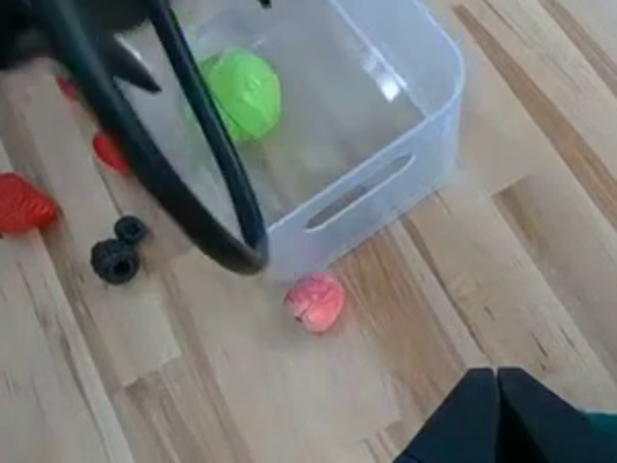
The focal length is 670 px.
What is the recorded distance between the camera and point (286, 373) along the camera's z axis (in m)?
0.346

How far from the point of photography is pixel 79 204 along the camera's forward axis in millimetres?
417

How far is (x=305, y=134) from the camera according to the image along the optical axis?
1.296ft

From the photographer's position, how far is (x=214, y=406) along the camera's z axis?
0.350 meters

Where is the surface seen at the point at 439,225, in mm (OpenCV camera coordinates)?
(70, -3, 353)

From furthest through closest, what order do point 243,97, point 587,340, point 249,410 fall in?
1. point 243,97
2. point 249,410
3. point 587,340

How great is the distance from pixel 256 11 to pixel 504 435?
0.395m

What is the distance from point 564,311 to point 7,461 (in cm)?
29.6

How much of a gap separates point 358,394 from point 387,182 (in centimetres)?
10.6

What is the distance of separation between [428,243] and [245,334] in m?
0.107

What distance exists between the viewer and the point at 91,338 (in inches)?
15.07

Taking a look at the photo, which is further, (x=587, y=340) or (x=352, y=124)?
(x=352, y=124)

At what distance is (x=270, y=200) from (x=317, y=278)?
57 millimetres

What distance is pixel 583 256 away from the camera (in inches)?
12.85

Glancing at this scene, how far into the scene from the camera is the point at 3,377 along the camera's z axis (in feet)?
1.274

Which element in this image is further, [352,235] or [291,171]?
[291,171]

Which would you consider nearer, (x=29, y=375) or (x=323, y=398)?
(x=323, y=398)

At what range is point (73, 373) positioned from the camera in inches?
14.88

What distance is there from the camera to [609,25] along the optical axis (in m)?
0.371

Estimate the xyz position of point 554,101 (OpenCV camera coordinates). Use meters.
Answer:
(0.137, -0.073, 0.362)

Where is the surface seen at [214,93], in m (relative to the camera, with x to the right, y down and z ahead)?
(-0.048, -0.074, 0.383)

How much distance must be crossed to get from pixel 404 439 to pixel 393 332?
0.054 m

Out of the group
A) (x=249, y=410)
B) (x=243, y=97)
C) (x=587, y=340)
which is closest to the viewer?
(x=587, y=340)
